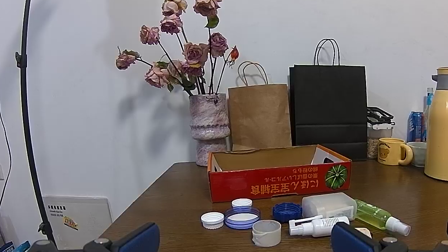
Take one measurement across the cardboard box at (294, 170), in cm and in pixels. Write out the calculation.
Physical size ~ 32.5 cm
Opposite edges: (208, 177), (350, 166)
Size in pixels = sqrt((350 - 208)**2 + (177 - 166)**2) = 142 px
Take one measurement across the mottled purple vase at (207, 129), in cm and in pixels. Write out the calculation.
Physical size ~ 12.6 cm
Opposite edges: (191, 131), (229, 127)
Size in pixels = sqrt((229 - 191)**2 + (131 - 127)**2) = 38 px
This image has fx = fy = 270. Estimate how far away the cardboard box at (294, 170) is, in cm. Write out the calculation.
Distance from the camera = focal length * physical size / size in pixels = 270 * 32.5 / 142 = 61.8 cm
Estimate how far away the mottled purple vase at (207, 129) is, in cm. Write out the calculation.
Distance from the camera = focal length * physical size / size in pixels = 270 * 12.6 / 38 = 89.5 cm
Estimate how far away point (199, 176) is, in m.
0.789
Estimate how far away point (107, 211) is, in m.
1.071
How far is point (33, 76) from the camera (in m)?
0.947
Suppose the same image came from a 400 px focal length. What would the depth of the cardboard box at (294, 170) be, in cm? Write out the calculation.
Distance from the camera = focal length * physical size / size in pixels = 400 * 32.5 / 142 = 91.5 cm
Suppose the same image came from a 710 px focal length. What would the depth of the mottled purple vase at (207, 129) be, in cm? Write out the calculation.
Distance from the camera = focal length * physical size / size in pixels = 710 * 12.6 / 38 = 235.4 cm
